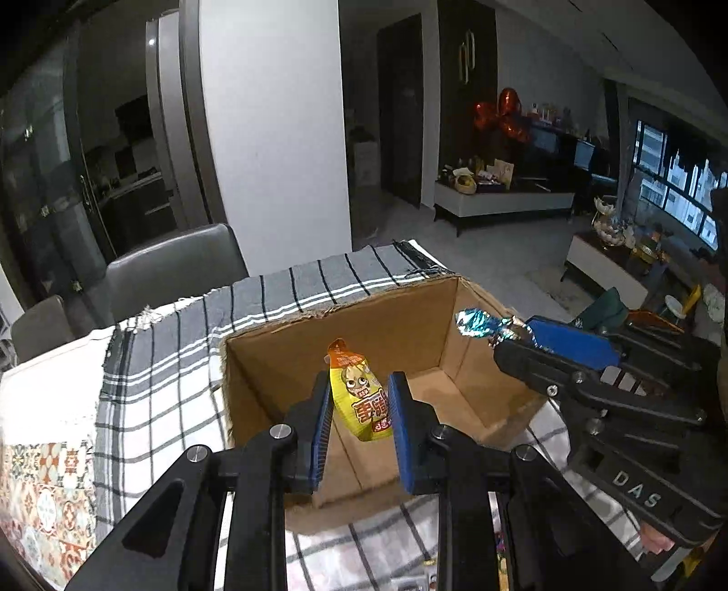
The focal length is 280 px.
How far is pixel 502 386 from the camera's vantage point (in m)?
0.246

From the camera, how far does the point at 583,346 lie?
0.351 feet

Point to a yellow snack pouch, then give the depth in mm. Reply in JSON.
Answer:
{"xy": [360, 400], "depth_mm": 105}

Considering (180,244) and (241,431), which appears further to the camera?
(180,244)

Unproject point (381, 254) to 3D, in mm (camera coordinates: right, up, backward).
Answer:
(45, 118, -593)

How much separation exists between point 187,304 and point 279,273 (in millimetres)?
206

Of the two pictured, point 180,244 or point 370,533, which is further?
point 180,244

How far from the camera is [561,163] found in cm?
240.6

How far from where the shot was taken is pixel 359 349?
10.72 inches

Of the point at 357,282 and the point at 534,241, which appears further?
the point at 534,241

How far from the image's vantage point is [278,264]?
1.397 metres

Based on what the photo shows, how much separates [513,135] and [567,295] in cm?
140.1

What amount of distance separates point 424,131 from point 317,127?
1.615m

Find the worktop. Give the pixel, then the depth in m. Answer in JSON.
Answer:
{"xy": [159, 364], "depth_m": 0.377}

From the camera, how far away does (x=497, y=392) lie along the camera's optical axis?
0.838 ft

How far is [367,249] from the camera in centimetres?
60.8

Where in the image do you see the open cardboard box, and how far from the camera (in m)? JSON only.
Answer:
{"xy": [423, 364], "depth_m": 0.337}

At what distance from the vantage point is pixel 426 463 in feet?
0.229

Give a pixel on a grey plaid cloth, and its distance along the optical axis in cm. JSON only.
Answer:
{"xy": [291, 291], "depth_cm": 51.2}

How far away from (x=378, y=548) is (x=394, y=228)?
7.815 ft

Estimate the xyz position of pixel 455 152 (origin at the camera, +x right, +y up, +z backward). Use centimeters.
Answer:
(83.8, 138.4, -209.8)
